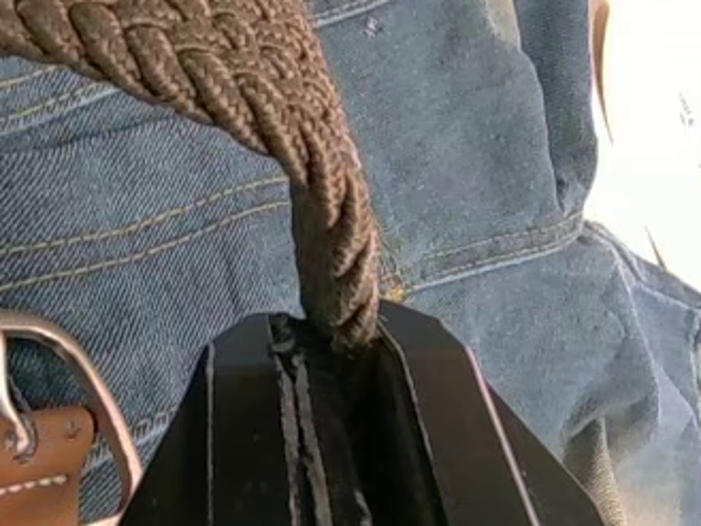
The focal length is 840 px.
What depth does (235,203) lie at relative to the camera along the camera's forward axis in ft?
0.650

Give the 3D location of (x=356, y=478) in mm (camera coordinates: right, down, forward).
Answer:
(0, 18, 69)

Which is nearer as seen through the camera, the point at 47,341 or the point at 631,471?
the point at 47,341

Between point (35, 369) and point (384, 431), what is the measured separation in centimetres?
9.1

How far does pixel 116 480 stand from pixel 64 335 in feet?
0.101

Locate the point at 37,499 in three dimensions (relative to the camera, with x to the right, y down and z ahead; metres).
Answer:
(-0.048, 0.036, 0.123)

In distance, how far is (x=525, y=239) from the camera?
0.995 ft

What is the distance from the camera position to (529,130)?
0.311 meters

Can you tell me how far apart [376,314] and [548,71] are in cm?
28.4

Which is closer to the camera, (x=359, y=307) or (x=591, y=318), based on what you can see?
(x=359, y=307)

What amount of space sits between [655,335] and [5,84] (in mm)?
360

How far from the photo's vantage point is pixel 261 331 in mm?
84

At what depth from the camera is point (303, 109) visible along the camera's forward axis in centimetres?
7.5

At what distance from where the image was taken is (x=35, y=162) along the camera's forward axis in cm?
15.5

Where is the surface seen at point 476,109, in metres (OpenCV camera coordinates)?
(0.042, -0.053, 0.298)

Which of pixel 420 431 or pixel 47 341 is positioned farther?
pixel 47 341

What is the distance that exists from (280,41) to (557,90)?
11.24 inches

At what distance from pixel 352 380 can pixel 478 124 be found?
9.00 inches

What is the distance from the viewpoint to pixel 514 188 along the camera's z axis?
0.302 meters

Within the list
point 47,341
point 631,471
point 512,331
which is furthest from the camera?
point 631,471

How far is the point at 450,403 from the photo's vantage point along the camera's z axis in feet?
0.236

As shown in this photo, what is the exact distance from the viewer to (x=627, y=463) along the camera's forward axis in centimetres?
36.6

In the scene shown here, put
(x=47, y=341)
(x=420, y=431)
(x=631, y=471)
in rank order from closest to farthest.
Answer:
(x=420, y=431), (x=47, y=341), (x=631, y=471)
